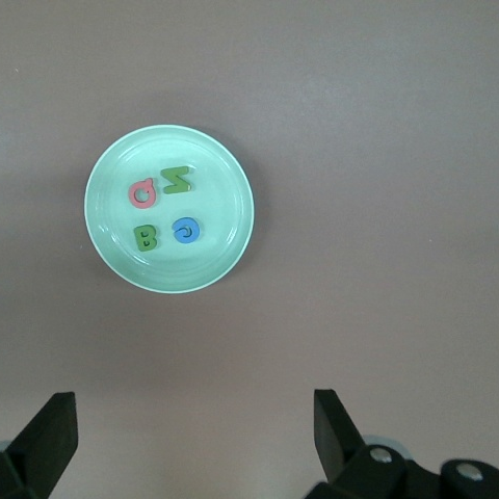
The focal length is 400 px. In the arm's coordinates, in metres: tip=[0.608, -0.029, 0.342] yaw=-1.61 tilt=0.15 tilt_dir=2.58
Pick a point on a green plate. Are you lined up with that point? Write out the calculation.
Green plate: pixel (115, 255)
Where the gripper would land: (230, 233)
Offset right in the picture ≈ -0.140 m
Offset up in the picture ≈ -0.026 m
Picture right, in the arm's axes = (cos(yaw), sin(yaw)) = (cos(-1.61), sin(-1.61)) = (-0.039, -0.999)
Picture up, in the arm's axes = (-sin(yaw), cos(yaw)) = (0.999, -0.039)
Move = offset right × picture right + offset up × picture up = -0.140 × (-0.039, -0.999) + (-0.026) × (0.999, -0.039) = (-0.021, 0.141) m
New position = tip + move = (0.608, -0.029) + (-0.021, 0.141) = (0.587, 0.112) m
Length of the move = √((-0.021)² + 0.141²) = 0.143 m
Lined up (within 0.02 m)? 0.143 ≥ 0.02, so no
